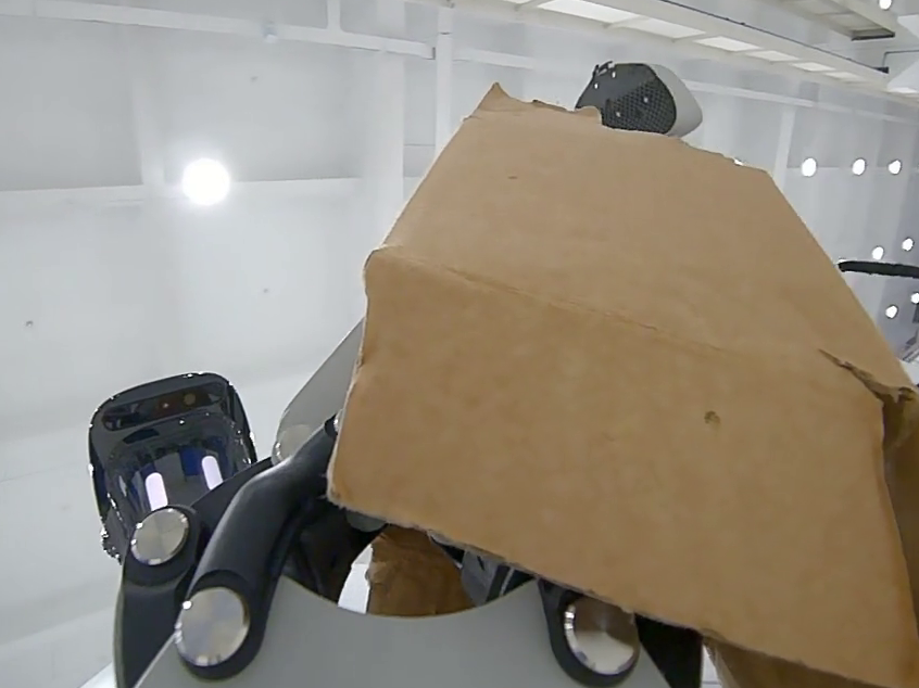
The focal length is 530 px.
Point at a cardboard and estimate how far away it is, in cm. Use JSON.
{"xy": [620, 381], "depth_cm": 7.3}
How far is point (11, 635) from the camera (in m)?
3.651
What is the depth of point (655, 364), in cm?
7.4
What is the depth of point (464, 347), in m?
0.076
